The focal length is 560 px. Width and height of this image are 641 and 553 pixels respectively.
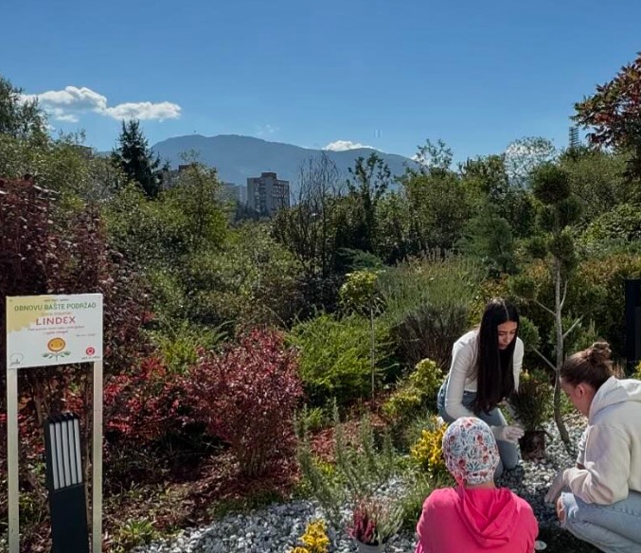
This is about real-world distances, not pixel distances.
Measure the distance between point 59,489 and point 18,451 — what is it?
683 millimetres

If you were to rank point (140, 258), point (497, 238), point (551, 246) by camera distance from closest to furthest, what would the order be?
1. point (551, 246)
2. point (497, 238)
3. point (140, 258)

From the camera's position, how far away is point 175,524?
3703 mm

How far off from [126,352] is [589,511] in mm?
2840

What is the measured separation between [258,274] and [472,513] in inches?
318

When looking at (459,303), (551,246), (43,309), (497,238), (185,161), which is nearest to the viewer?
(43,309)

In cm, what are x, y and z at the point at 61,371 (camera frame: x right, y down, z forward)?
(-139, 53, 351)

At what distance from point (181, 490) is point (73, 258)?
1.73m

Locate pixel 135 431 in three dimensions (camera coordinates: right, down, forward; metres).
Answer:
(-1.26, 1.11, 4.42)

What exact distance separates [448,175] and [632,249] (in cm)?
835

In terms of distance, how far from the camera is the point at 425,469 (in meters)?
3.63

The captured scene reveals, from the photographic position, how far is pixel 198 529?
3.58 meters

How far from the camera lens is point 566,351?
18.4ft

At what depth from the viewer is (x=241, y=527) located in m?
3.51

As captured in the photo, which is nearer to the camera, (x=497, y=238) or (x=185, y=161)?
(x=497, y=238)

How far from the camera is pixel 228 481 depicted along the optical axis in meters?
3.94

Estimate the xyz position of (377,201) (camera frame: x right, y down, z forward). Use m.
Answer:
(1.50, -1.87, 13.97)

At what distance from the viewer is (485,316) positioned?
11.3 feet

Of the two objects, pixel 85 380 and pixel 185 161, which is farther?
pixel 185 161

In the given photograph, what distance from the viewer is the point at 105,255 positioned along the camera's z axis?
3.63 meters

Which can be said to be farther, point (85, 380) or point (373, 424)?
point (373, 424)

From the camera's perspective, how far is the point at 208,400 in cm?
395

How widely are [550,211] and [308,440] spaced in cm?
249
